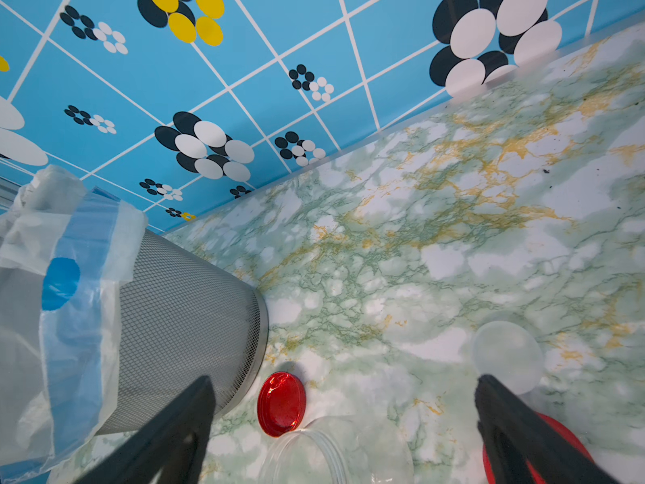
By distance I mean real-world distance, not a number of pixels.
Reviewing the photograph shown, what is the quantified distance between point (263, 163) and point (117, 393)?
0.42 meters

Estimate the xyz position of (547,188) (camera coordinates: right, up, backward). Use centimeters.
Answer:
(23.8, 5.3, -27.1)

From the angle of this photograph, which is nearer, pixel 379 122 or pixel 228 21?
pixel 228 21

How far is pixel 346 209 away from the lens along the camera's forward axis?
0.41 meters

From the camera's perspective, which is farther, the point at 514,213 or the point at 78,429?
the point at 514,213

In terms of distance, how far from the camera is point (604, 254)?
0.23 meters

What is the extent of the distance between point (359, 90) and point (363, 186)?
0.14 metres

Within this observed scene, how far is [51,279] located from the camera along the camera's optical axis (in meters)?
0.17

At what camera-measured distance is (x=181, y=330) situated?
284 mm

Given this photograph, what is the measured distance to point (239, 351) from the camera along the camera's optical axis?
34.2 cm

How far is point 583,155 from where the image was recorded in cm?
26.4

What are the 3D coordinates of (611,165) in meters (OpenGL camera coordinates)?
(0.285, 0.071, -0.247)

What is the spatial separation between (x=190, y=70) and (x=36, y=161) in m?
0.45

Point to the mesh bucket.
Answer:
(187,318)

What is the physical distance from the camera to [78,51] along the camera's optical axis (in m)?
0.41

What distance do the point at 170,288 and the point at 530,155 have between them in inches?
16.16

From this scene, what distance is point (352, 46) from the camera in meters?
0.36

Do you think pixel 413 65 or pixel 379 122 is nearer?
pixel 413 65

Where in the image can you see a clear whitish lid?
(508, 356)
